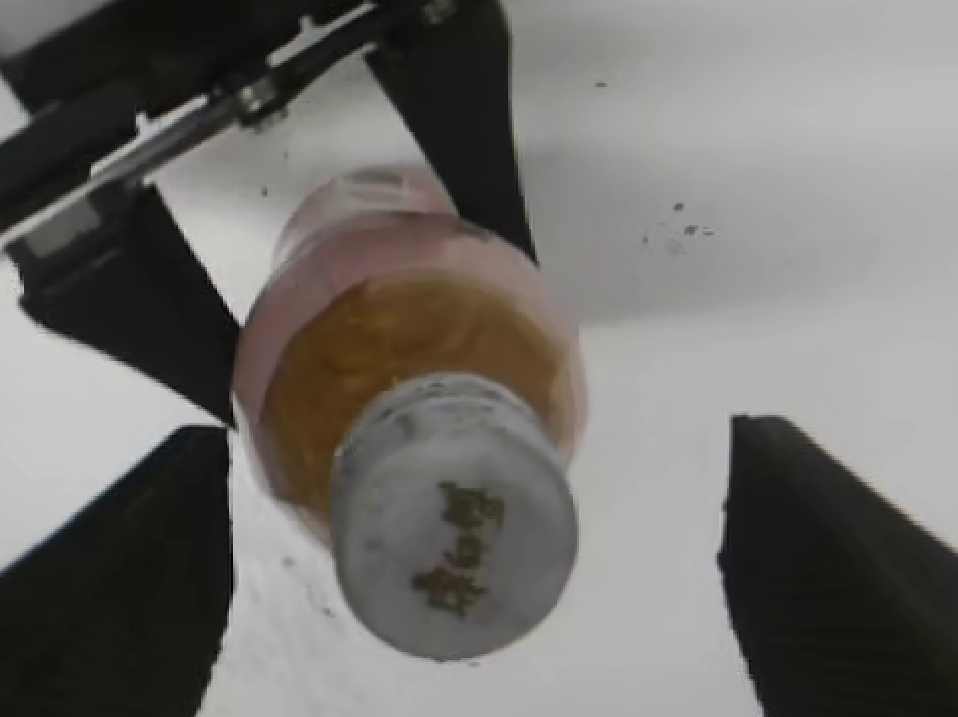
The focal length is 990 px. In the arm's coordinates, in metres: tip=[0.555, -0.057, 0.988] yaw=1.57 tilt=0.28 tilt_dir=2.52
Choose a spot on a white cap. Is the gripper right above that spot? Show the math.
White cap: pixel (454, 531)
Spot straight below the gripper: (488, 496)
Error right in the image ≈ -0.004 m
Error up in the image ≈ -0.004 m
Image right, in the arm's axes = (cos(yaw), sin(yaw)) = (cos(1.57), sin(1.57)) = (0.001, 1.000)
Image up, in the arm's axes = (-sin(yaw), cos(yaw)) = (-1.000, 0.001)
Move = error right · image right + error up · image up = -0.004 · (0.001, 1.000) + (-0.004) · (-1.000, 0.001) = (0.004, -0.004) m
New position = tip + move = (0.555, -0.057) + (0.004, -0.004) = (0.559, -0.061) m
Length of the move = √(0.004² + (-0.004)²) = 0.006 m
Lined up (within 0.02 m)? 0.006 < 0.02, so yes
